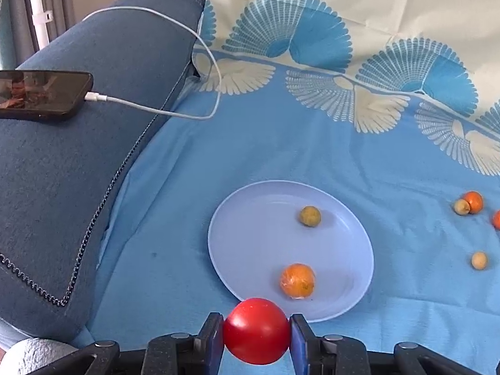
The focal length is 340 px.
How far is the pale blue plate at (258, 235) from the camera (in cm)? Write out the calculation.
True size ~ 20.1 cm
Edges: (210, 222), (372, 274)
Size in pixels = sqrt((372 - 210)**2 + (274 - 222)**2) = 170 px
Distance from the camera = focal length * true size / size in pixels = 340 * 20.1 / 170 = 40.2 cm
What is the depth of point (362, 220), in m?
0.47
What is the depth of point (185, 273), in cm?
37.4
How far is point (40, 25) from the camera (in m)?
0.56
